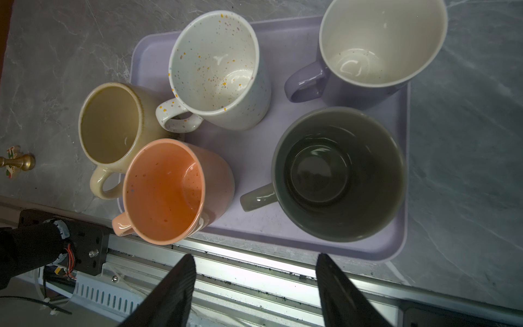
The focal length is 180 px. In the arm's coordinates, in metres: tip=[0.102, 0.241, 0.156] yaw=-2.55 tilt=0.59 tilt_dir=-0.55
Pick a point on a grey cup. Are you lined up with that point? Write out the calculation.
Grey cup: pixel (339, 173)
Spot straight below the gripper: (283, 208)
Error right in the picture: about 0.066 m
Error up in the picture: about 0.041 m
Picture right, in the arm's axes = (cos(yaw), sin(yaw)) = (cos(-2.55), sin(-2.55)) = (-0.830, -0.558)
Picture up, in the arm's axes = (-sin(yaw), cos(yaw)) = (0.558, -0.830)
Move = error right * picture right + error up * picture up = 0.066 * (-0.830, -0.558) + 0.041 * (0.558, -0.830) = (-0.032, -0.071) m
Target = tip + move = (0.102, 0.241) + (-0.032, -0.071) = (0.070, 0.170) m
Length of the move = sqrt((-0.032)^2 + (-0.071)^2) = 0.078 m
Lined up (within 0.02 m)? 0.078 >= 0.02, so no
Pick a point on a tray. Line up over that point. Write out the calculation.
Tray: pixel (283, 42)
Spot straight below the gripper: (283, 208)
Error right in the picture: about 0.002 m
Error up in the picture: about 0.206 m
Picture right, in the arm's axes = (cos(yaw), sin(yaw)) = (cos(-2.55), sin(-2.55)) = (-0.830, -0.558)
Picture up, in the arm's axes = (-sin(yaw), cos(yaw)) = (0.558, -0.830)
Move = error right * picture right + error up * picture up = 0.002 * (-0.830, -0.558) + 0.206 * (0.558, -0.830) = (0.113, -0.172) m
Target = tip + move = (0.102, 0.241) + (0.113, -0.172) = (0.215, 0.069) m
Length of the move = sqrt(0.113^2 + (-0.172)^2) = 0.206 m
Already lined up (within 0.02 m)? 0.206 >= 0.02, so no
